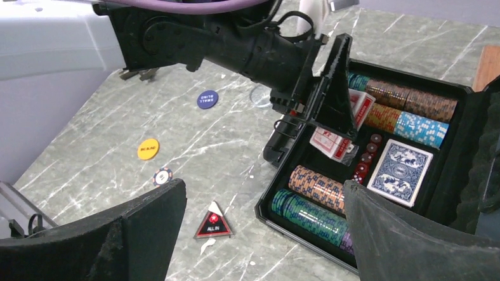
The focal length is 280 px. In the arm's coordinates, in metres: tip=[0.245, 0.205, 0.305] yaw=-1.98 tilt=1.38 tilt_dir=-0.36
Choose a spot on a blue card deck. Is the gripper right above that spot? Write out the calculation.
Blue card deck: pixel (398, 174)
Spot straight below the gripper: (319, 255)
Error right in the picture ≈ 0.123 m
Error up in the picture ≈ 0.109 m
Picture right, in the arm's axes = (cos(yaw), sin(yaw)) = (cos(-1.98), sin(-1.98)) = (-0.398, -0.917)
Picture up, in the arm's axes = (-sin(yaw), cos(yaw)) = (0.917, -0.398)
Move = error right × picture right + error up × picture up = 0.123 × (-0.398, -0.917) + 0.109 × (0.917, -0.398) = (0.051, -0.156) m
Target = tip + move = (0.245, 0.205) + (0.051, -0.156) = (0.296, 0.049) m
Length of the move = √(0.051² + (-0.156)²) = 0.164 m
Lined up (within 0.02 m)? 0.164 ≥ 0.02, so no
